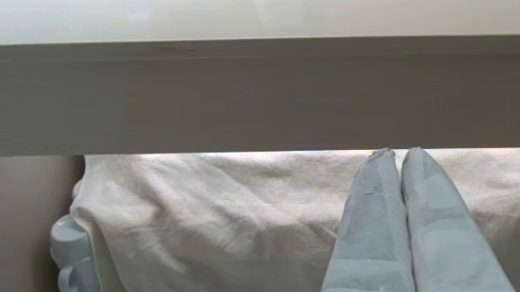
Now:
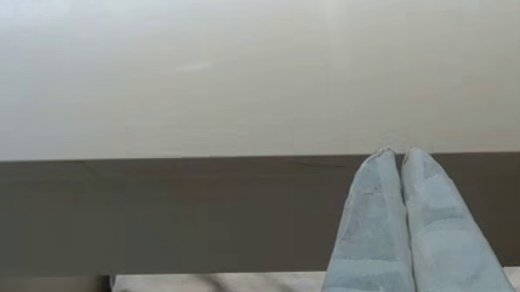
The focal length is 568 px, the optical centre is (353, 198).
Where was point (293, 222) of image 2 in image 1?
[170, 101]
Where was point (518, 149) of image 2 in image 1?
[329, 36]
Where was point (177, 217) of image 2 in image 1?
[82, 97]
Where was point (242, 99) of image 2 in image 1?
[135, 9]
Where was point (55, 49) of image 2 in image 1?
out of view
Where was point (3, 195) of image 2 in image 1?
out of view
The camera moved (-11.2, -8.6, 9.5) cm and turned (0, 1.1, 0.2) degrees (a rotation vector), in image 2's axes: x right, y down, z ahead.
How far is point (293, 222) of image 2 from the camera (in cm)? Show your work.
In image 1: (170, 101)
Lens distortion: small
Corrected for the turn = (170, 101) rotated by (0, -1.1, -0.2) degrees = (158, 101)
Parallax in x = 158 - 293 = -135 px
Pixels from centre = 158 - 353 = -195 px
Depth = (focal length * move right - pixels from centre * move ahead) / parallax = (568 * (-11.2) - (-195) * 9.5) / (-135) = (-6361.6 - (-1852.5)) / (-135) = -4509.1 / (-135) = 33.4 cm
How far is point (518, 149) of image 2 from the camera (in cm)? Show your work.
In image 1: (329, 36)
Lens distortion: small
Corrected for the turn = (329, 36) rotated by (0, -1.1, -0.2) degrees = (317, 36)
Parallax in x = 317 - 518 = -201 px
Pixels from centre = 317 - 353 = -36 px
Depth = (focal length * move right - pixels from centre * move ahead) / parallax = (568 * (-11.2) - (-36) * 9.5) / (-201) = (-6361.6 - (-342)) / (-201) = -6019.6 / (-201) = 29.9 cm
